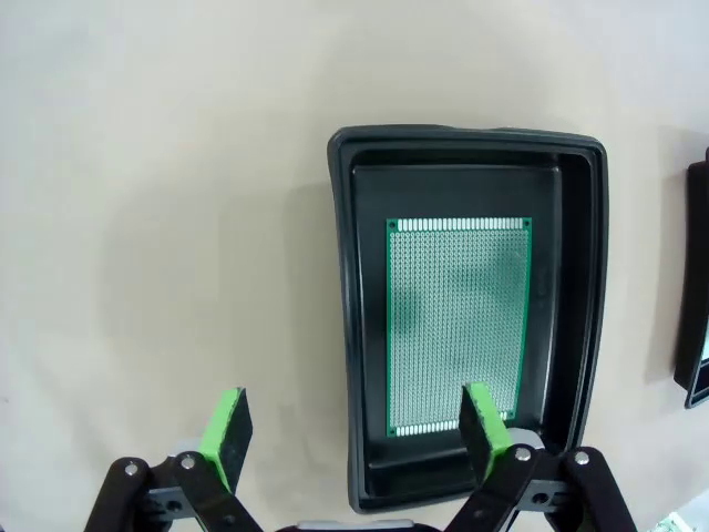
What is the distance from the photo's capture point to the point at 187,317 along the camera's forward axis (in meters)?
0.189

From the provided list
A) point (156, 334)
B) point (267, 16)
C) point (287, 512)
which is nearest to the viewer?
point (267, 16)

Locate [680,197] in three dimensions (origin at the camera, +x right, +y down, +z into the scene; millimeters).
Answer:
(233, -52, 213)

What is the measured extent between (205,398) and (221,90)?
0.159 m

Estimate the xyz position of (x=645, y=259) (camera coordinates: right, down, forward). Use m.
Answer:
(0.194, -0.008, 0.217)

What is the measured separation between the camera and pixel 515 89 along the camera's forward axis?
18.8 centimetres

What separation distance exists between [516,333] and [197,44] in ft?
0.748

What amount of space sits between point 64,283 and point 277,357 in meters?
0.126

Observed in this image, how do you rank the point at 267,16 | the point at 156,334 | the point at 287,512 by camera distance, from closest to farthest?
1. the point at 267,16
2. the point at 156,334
3. the point at 287,512

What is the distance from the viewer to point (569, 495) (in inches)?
3.35

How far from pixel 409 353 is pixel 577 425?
0.374ft

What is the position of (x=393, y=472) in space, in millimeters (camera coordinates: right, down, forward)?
(22, 114, 207)

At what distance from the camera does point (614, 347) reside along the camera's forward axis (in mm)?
226

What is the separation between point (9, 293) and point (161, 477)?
6.97 inches

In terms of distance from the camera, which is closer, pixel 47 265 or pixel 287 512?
pixel 47 265

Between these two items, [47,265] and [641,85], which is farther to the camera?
[641,85]

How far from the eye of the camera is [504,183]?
19.4 centimetres

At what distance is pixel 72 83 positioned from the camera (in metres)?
0.158

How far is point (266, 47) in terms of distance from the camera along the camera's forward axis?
0.170 metres

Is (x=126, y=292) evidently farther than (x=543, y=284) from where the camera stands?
No

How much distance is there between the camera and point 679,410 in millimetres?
252

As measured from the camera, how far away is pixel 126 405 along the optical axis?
19.3 centimetres
